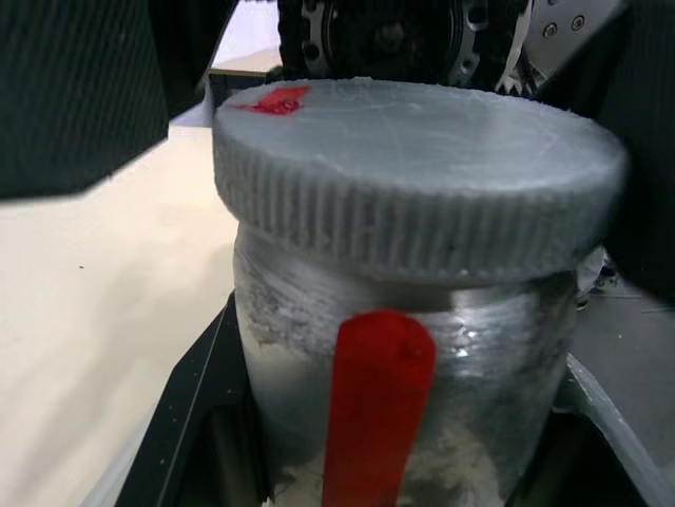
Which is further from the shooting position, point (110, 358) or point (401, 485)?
point (110, 358)

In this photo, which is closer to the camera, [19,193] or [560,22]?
[19,193]

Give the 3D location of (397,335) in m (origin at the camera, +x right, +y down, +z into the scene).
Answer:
(0.008, 0.011, 0.055)

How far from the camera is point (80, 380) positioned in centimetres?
22.3

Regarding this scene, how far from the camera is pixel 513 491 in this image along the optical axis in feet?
0.208

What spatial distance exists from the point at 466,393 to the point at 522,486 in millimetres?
23

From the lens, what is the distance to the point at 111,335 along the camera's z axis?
25.2 cm

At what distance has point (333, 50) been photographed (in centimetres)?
10.3

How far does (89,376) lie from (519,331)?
24.1 centimetres

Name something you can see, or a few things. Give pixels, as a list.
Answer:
- jar (401, 423)
- grey ribbed lid (411, 157)

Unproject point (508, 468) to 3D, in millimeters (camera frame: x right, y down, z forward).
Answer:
(25, 32, 61)

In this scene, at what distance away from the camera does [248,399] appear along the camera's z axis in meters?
0.061

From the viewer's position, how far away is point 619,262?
0.199 ft

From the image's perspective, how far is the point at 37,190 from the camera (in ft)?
0.205

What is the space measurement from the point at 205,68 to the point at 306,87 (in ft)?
0.073

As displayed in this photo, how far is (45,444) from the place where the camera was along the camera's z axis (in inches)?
7.56

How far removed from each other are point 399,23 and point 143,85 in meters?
0.064
